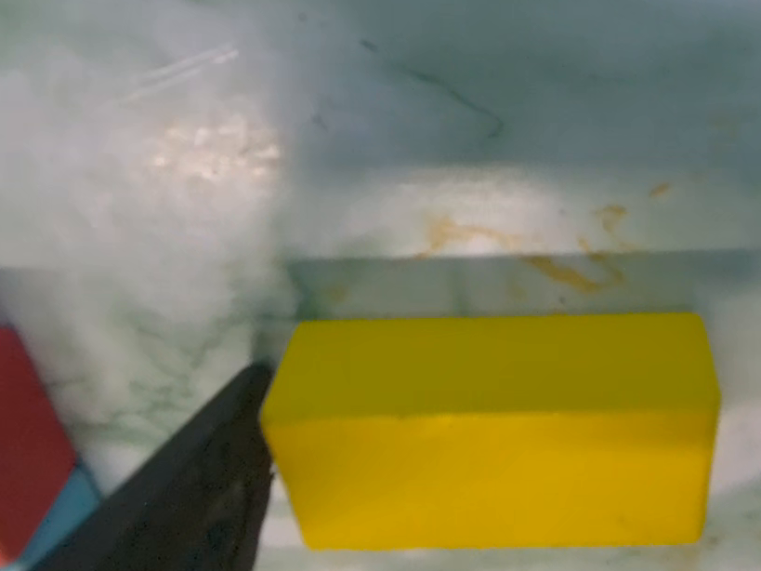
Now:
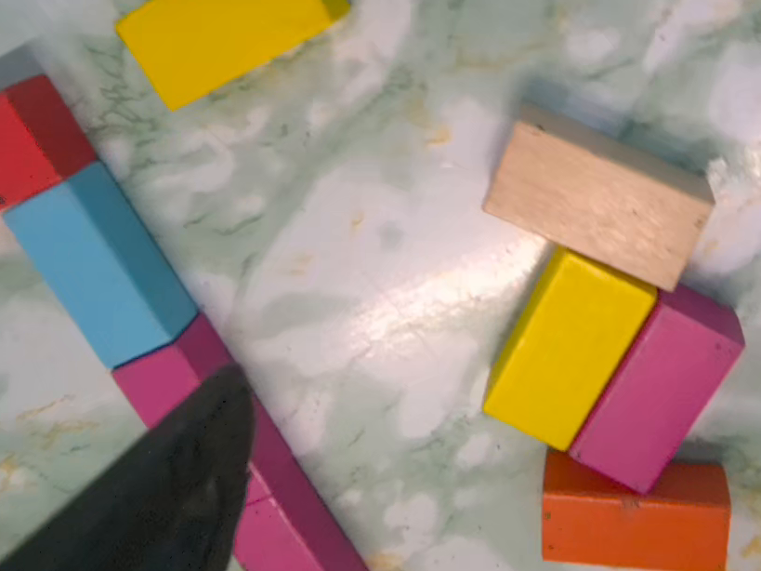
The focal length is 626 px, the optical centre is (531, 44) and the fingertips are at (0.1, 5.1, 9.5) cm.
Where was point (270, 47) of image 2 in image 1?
[562, 535]
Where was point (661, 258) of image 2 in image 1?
out of view
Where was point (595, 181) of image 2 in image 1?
out of view
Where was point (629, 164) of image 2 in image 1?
out of view
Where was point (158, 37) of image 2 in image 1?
[349, 464]
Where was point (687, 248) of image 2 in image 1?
out of view
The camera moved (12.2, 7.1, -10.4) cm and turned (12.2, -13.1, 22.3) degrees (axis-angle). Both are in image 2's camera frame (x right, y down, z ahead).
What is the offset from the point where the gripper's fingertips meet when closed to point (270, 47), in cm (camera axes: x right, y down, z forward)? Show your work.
In image 1: (562, 535)
Lens distortion: small
Without the rotation = (562, 535) rotated by (-12.2, 13.1, -22.3) degrees = (1014, 754)
Shift in x = 1014 - 270 = 744 px
Pixels from centre = 1014 - 531 = 483 px
Depth = (focal length * move right - pixels from centre * move ahead) / shift = (626 * 12.2 - 483 * (-10.4)) / 744 = (7637.2 - (-5023.2)) / 744 = 12660.4 / 744 = 17.0 cm
Right of the camera = (x - centre x) * depth / focal length = (270 - 531) * 17.0 / 626 = -7.1 cm
Down from the camera = (y - centre y) * depth / focal length = (47 - 44) * 17.0 / 626 = 0.1 cm
Offset = (right, down, depth) - fingertips = (-7.1, 0.1, 17.0) - (0.1, 5.1, 9.5) = (-7.2, -5.0, 7.5) cm
Would closing now pinch that exact spot? no
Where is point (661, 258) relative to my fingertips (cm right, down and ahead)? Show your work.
In image 1: out of view, so can't triangulate
Estimated depth: about 17.9 cm
Right of the camera: about 3.7 cm
Down from the camera: about 5.7 cm
Offset = (right, down, depth) - fingertips = (3.7, 5.7, 17.9) - (0.1, 5.1, 9.5) = (3.6, 0.6, 8.4) cm
Would closing now pinch that exact spot? no
